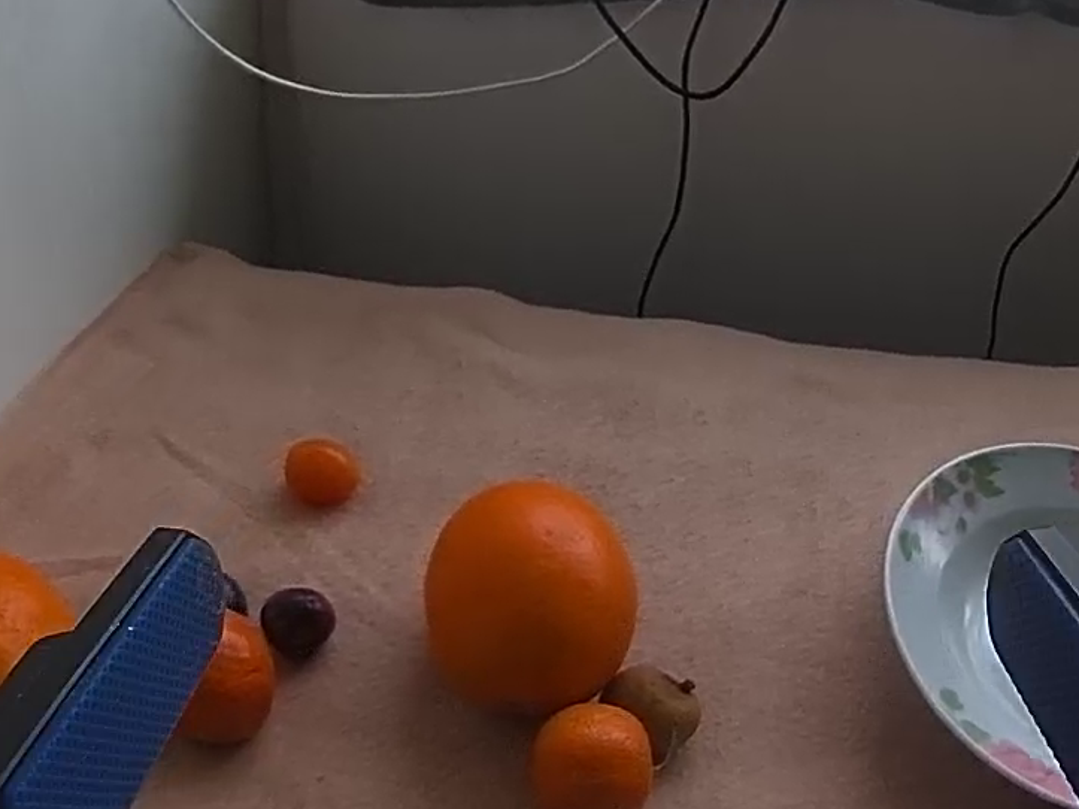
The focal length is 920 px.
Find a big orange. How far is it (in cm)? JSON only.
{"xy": [529, 581], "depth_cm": 24.3}
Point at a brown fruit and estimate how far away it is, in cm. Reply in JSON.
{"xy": [652, 696], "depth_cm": 24.8}
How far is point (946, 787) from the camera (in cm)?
24.1
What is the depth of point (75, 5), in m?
0.33
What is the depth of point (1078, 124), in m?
0.53
